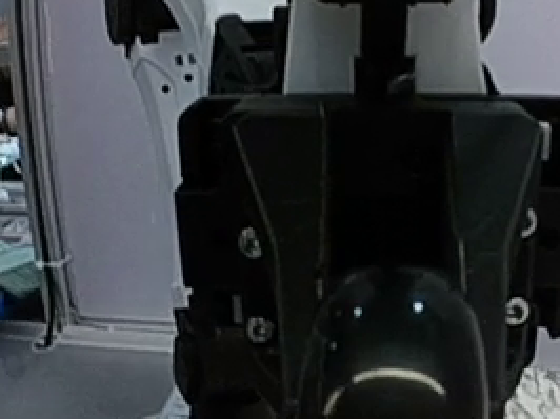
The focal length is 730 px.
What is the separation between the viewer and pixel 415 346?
0.07 meters

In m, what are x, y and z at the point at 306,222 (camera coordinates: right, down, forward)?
(0.005, 0.002, 0.127)

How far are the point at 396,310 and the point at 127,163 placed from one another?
2.240ft

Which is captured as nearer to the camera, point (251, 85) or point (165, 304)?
point (251, 85)

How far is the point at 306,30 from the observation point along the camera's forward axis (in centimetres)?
17.8

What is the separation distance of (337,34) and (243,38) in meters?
0.15

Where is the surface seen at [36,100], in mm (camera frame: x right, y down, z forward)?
(-254, -111, 722)

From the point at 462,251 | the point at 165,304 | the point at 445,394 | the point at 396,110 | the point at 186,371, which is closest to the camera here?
the point at 445,394

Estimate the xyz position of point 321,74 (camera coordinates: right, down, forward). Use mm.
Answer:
(10, -34, 180)

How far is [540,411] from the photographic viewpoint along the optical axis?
1.949 ft

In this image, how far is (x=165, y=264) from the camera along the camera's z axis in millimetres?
769

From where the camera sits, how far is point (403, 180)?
0.528 ft

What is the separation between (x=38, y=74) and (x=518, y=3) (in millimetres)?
479

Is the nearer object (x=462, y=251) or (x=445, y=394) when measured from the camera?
(x=445, y=394)

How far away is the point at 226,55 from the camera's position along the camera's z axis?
319 mm

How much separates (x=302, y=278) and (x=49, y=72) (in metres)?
0.67

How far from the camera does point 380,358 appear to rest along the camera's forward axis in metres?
0.07

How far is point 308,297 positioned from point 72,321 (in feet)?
2.40

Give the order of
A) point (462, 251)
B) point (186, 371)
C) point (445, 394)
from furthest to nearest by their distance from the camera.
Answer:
point (186, 371) → point (462, 251) → point (445, 394)

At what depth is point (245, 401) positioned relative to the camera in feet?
1.69

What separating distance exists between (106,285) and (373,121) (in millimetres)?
672

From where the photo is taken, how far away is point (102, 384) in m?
0.67

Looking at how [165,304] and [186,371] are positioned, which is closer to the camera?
[186,371]
